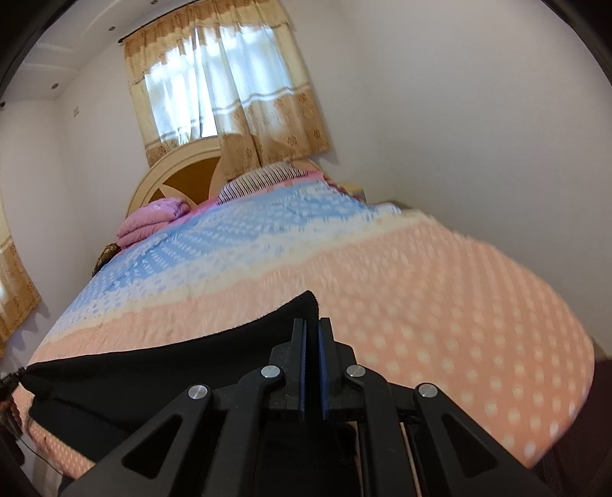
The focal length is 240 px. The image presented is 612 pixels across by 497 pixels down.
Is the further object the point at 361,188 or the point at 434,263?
the point at 361,188

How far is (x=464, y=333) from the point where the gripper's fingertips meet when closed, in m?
0.139

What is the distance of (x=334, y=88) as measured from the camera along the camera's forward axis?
1.618 m

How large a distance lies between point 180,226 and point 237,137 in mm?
884

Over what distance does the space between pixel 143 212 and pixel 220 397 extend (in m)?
1.904

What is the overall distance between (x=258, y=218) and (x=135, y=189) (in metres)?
1.713

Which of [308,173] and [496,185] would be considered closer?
[496,185]

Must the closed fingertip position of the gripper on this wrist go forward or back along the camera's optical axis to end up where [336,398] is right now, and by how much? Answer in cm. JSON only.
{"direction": "back", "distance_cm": 6.2}

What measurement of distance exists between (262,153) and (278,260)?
1.531 metres

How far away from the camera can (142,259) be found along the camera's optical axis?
947 mm

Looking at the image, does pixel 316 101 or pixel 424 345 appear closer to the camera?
pixel 424 345

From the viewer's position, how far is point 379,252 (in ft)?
1.185

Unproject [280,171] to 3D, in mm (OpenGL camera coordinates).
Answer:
(-197, 655, -1585)

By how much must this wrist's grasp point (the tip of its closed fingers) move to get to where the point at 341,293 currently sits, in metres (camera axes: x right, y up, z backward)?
(0.040, 0.000, -0.159)

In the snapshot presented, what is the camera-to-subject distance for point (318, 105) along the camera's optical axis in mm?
1677

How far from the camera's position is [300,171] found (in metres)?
1.601

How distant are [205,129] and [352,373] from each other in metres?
2.136

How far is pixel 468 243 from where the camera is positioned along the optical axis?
0.935ft

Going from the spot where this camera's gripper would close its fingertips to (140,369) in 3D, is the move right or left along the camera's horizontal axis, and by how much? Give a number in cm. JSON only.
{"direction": "left", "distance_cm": 15.0}

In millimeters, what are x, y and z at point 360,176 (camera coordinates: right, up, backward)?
(469, 789, -2003)

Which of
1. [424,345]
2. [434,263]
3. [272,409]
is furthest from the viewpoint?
[434,263]

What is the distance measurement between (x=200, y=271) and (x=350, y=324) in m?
0.491

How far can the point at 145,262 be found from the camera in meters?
0.878

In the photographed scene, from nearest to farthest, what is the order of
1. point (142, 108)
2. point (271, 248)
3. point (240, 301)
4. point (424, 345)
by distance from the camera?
1. point (424, 345)
2. point (240, 301)
3. point (271, 248)
4. point (142, 108)

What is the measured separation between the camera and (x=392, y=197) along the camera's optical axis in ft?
6.880

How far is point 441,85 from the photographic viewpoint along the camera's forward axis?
32.64 inches

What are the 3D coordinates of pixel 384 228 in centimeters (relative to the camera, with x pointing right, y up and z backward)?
(15.1, 7.0, -45.0)
